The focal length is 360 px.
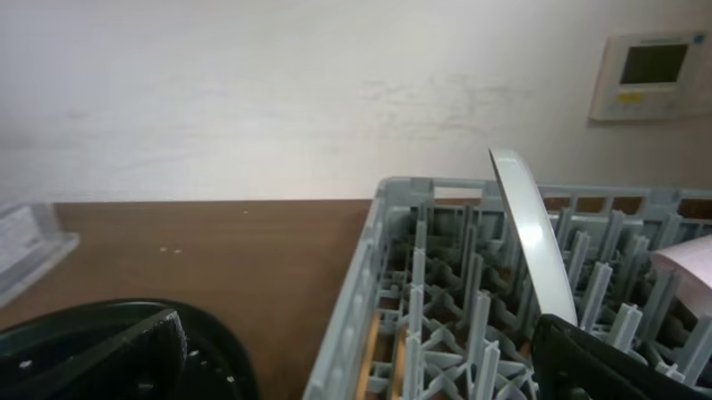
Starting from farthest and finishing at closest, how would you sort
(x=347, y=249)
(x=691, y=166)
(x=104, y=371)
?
(x=691, y=166) > (x=347, y=249) > (x=104, y=371)

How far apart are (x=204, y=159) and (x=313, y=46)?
0.919ft

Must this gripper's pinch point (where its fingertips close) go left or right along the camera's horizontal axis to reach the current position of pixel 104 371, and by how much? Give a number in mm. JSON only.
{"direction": "left", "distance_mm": 46}

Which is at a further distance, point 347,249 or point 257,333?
point 347,249

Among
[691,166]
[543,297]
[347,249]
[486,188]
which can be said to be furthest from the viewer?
[691,166]

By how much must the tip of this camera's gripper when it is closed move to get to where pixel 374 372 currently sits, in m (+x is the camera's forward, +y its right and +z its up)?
(0.225, 0.019, -0.120)

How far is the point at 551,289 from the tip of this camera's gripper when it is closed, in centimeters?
19.8

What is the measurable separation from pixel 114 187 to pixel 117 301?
363 mm

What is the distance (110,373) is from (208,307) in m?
0.389

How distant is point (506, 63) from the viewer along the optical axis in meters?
0.560

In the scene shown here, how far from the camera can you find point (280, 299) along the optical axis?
1.422 ft

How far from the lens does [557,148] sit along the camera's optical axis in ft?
2.008

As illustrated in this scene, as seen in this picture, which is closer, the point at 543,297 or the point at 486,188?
the point at 543,297

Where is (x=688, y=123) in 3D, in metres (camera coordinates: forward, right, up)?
(0.587, 0.550, 0.124)

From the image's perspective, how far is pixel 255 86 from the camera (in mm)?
591

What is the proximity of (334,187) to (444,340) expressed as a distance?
37.0cm

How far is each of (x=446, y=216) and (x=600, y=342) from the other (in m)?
0.436

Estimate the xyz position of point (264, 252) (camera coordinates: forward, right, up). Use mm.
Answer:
(525, -129, -78)

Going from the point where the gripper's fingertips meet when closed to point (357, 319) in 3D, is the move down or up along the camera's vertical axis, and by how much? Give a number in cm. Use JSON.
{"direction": "down", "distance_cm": 6.7}

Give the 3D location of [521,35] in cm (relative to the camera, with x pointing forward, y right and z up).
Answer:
(54.2, 25.5, 24.9)

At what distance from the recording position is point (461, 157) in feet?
2.050

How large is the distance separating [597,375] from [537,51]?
1.957ft

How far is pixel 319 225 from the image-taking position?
59.0 centimetres

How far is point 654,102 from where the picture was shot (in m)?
0.574

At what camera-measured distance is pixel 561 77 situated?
1.854ft

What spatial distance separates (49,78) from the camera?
1.977 feet
